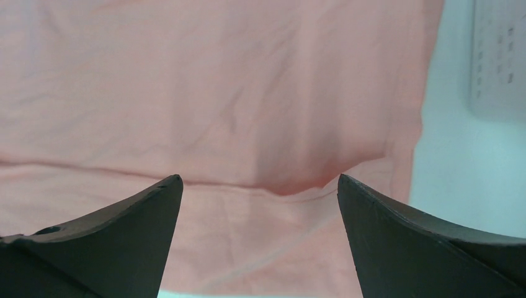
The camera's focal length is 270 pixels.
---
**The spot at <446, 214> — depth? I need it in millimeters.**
~230 millimetres

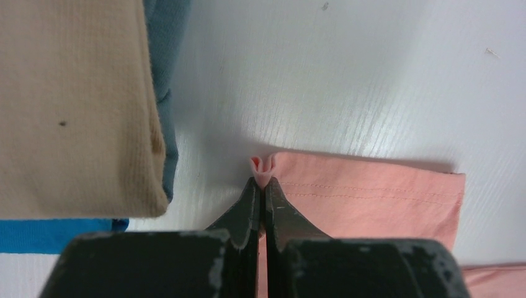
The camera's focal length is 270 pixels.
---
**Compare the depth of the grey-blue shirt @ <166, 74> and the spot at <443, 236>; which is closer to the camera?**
the grey-blue shirt @ <166, 74>

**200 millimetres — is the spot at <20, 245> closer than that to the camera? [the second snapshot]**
yes

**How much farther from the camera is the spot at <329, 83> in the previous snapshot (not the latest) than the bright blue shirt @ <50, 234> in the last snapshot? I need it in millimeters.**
132 millimetres

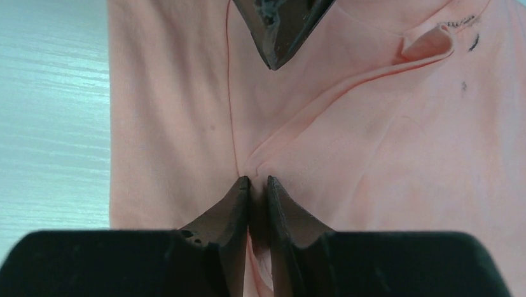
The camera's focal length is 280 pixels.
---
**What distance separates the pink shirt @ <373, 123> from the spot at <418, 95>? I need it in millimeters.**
~41 millimetres

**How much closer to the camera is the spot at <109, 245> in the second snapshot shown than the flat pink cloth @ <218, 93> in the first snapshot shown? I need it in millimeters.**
213 millimetres

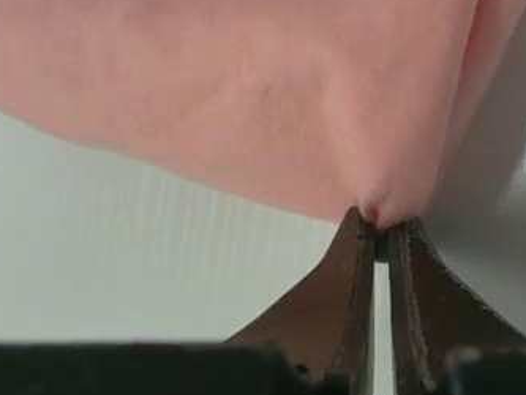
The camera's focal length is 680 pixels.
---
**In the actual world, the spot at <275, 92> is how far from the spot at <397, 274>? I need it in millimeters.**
~61 millimetres

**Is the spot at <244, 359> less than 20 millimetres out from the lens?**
no

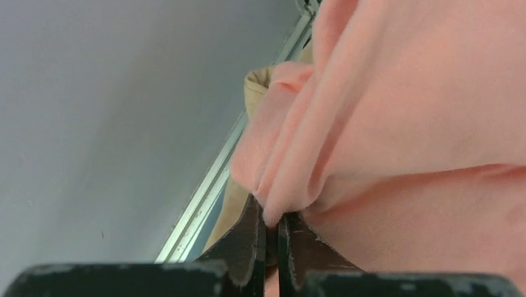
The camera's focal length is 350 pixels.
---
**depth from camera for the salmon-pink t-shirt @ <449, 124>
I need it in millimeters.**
~138 millimetres

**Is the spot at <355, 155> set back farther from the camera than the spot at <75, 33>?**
no

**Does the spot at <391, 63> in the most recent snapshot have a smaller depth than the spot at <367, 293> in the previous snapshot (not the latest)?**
no

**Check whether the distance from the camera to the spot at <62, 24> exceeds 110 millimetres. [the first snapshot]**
yes

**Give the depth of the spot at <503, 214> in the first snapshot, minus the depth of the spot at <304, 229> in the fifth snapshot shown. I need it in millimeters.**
126 millimetres

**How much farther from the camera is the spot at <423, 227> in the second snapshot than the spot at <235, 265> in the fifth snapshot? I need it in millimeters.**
111 millimetres

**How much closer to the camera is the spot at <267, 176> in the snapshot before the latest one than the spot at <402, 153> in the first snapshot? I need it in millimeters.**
70 millimetres

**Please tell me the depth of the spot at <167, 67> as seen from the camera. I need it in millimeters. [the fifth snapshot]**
~260 millimetres

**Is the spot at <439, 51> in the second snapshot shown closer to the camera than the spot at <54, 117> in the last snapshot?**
yes

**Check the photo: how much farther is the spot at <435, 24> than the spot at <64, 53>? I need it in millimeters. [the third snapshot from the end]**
~52 millimetres

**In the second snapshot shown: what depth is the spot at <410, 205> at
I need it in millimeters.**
~177 millimetres

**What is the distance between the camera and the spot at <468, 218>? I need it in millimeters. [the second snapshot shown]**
~202 millimetres

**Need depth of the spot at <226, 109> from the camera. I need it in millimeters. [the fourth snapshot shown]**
~162 millimetres

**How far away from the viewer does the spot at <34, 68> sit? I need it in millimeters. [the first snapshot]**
~257 millimetres

